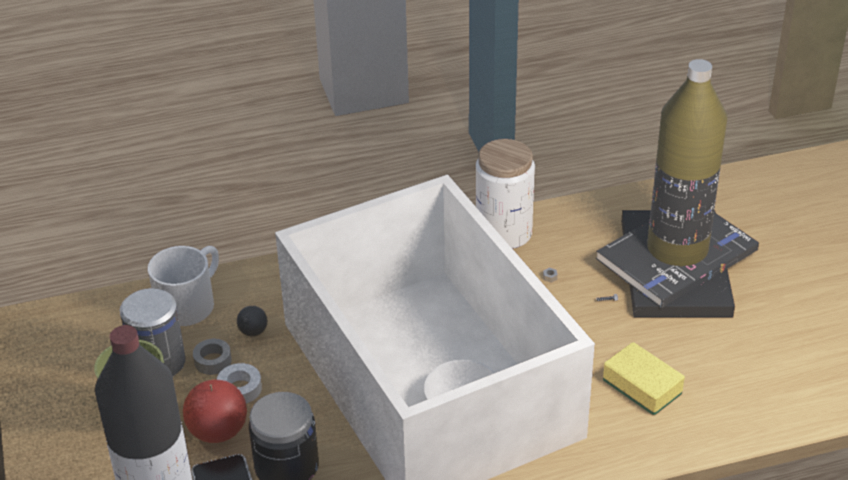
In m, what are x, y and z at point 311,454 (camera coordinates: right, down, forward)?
(-0.139, 0.266, 1.810)

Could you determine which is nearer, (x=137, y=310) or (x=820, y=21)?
(x=137, y=310)

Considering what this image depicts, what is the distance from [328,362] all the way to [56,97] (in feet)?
7.252

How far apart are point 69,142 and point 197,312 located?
1.806 m

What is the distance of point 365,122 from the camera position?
376.4 cm

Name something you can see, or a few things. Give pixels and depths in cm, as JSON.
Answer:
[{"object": "sponge", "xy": [643, 378], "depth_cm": 191.5}, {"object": "bottle", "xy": [687, 170], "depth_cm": 196.4}]

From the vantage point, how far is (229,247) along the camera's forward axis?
3.398 metres

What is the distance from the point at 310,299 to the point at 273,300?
0.215 meters

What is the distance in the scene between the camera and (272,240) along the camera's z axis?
3.414 m

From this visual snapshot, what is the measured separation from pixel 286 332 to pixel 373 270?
150mm

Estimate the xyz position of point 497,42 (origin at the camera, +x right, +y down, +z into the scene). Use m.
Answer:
(0.167, -0.448, 3.314)

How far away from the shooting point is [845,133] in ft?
12.103

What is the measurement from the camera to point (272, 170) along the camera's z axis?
3.618 meters

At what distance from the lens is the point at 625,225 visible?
2169 millimetres

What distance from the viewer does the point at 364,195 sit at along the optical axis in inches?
139.19

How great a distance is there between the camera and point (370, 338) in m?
2.027

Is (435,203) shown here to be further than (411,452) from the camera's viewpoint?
Yes

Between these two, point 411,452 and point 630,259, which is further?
point 630,259
